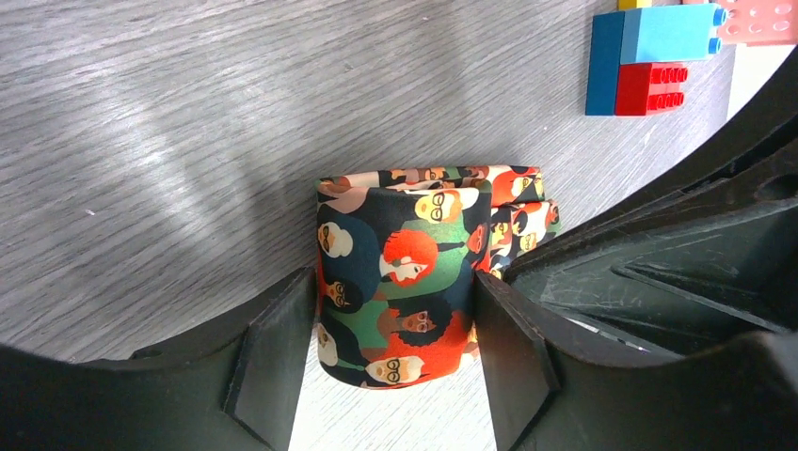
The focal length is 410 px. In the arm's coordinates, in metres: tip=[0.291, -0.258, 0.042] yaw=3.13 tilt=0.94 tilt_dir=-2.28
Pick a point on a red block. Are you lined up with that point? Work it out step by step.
Red block: at (649, 96)
Spot straight below the gripper: (390, 276)
Gap right in the image ~ 0.201 m
Gap up in the image ~ 0.077 m
Image right, in the arm's axes = (cos(yaw), sin(yaw)) = (cos(3.13), sin(3.13)) = (-1.000, 0.012)
Image up, in the arm's axes = (-sin(yaw), cos(yaw)) = (-0.012, -1.000)
Move = gap right * image right + gap up * image up = 0.201 * (-1.000, 0.012) + 0.077 * (-0.012, -1.000) = (-0.202, -0.075) m
Goal = tip + move = (0.291, -0.258) + (-0.202, -0.075) = (0.089, -0.333) m
Length of the move = sqrt((-0.202)**2 + (-0.075)**2) = 0.215 m
Lined up (within 0.02 m)? 0.215 >= 0.02, so no
